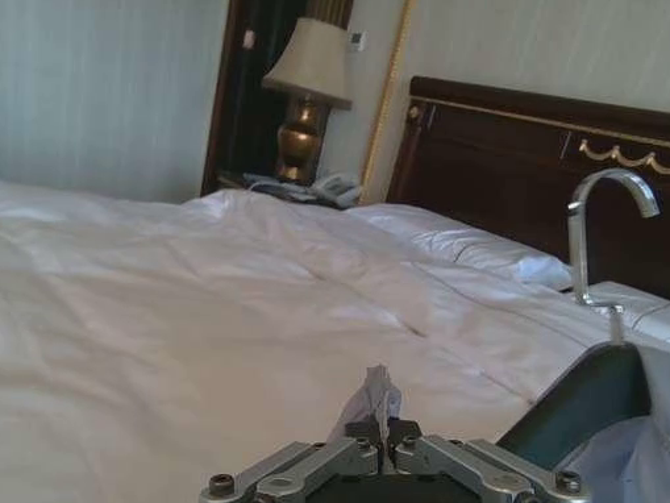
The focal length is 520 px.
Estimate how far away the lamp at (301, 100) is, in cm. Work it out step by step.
Actual size ~ 59.7 cm
Opposite edges: (278, 145), (340, 27)
Size in pixels = sqrt((340 - 278)**2 + (145 - 27)**2) = 133 px
Depth = focal length * actual size / size in pixels = 520 * 59.7 / 133 = 233.4 cm
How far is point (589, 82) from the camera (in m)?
1.775
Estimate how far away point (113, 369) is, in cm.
59.8
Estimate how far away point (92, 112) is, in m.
3.056
